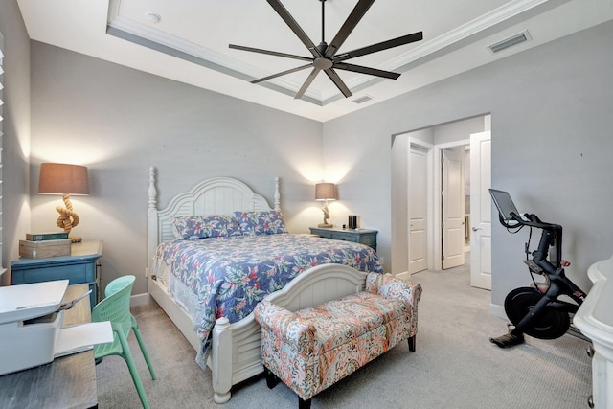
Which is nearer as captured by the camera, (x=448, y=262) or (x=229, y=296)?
(x=229, y=296)

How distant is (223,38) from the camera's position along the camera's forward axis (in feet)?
9.41

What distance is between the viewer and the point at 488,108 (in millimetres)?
3053

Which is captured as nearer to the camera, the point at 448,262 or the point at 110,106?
the point at 110,106

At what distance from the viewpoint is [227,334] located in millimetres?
1679

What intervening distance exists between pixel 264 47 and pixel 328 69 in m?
1.10

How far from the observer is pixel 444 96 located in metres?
3.42

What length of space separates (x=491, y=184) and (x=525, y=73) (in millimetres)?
1135

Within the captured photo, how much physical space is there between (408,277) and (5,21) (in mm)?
5062

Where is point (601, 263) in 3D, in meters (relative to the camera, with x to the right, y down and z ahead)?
(1.54, 0.31, 1.45)

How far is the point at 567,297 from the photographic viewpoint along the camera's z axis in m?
2.57

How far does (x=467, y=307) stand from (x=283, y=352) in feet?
8.44

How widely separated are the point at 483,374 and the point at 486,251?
237 cm

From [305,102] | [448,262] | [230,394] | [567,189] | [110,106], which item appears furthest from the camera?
[448,262]

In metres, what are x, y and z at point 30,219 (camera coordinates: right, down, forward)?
(-2.64, 0.15, 2.66)

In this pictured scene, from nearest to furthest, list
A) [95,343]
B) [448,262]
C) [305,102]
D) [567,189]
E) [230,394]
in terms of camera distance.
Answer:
[95,343] → [230,394] → [567,189] → [305,102] → [448,262]

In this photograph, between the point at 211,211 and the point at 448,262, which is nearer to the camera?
the point at 211,211

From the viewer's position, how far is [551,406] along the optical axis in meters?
1.67

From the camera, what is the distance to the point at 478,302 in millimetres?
3400

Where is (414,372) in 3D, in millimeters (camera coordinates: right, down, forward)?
(773, 1202, 1998)

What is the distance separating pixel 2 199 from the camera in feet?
5.88

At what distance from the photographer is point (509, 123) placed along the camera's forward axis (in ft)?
9.53

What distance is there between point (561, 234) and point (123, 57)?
4.57 meters
